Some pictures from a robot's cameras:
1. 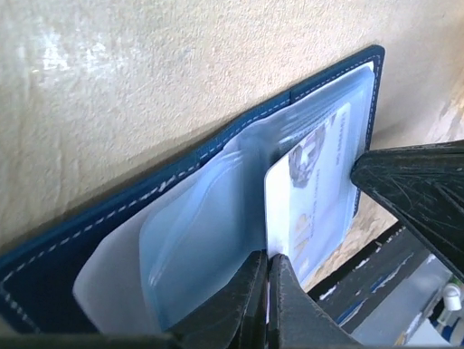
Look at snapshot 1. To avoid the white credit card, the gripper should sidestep left.
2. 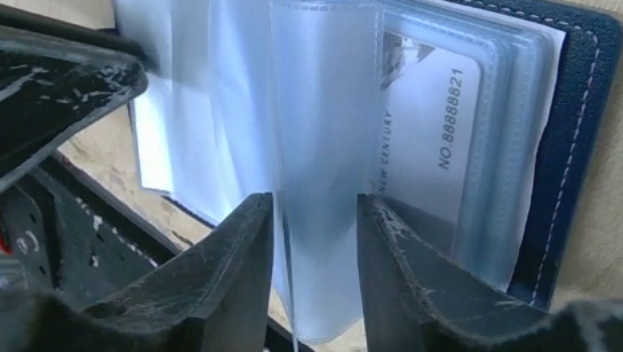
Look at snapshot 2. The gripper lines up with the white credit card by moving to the right.
